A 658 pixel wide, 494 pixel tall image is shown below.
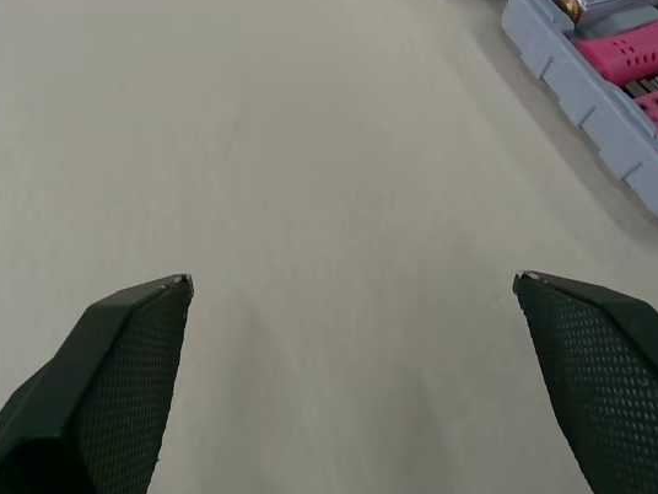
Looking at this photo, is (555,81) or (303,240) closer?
(303,240)

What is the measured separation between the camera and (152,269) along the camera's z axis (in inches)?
5.33

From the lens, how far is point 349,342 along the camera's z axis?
133 millimetres

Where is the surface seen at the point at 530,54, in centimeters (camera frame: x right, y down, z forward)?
(7.5, -7.2, 18.3)

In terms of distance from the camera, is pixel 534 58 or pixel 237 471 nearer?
pixel 237 471

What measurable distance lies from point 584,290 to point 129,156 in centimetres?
13.3

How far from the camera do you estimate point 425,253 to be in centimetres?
14.8

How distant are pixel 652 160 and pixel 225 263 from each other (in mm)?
137

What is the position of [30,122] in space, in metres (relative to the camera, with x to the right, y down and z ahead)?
(-0.098, -0.041, 0.155)

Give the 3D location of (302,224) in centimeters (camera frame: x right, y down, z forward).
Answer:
(-0.9, -0.7, 14.8)

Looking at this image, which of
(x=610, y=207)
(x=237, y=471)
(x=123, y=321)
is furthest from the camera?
(x=610, y=207)

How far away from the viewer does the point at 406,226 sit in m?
0.151

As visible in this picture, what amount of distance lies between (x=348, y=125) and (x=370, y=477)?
10.9 centimetres

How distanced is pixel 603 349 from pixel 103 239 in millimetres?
126

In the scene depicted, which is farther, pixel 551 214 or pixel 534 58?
pixel 534 58

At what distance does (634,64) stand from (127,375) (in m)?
0.189

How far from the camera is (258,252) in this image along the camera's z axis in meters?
0.142

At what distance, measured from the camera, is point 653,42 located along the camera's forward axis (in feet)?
0.580

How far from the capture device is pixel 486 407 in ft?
0.420

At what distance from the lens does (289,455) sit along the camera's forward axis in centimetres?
11.7

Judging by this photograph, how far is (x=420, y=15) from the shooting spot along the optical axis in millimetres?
196

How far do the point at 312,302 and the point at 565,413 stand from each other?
0.071 meters

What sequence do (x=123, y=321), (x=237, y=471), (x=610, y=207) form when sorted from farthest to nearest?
(x=610, y=207), (x=237, y=471), (x=123, y=321)
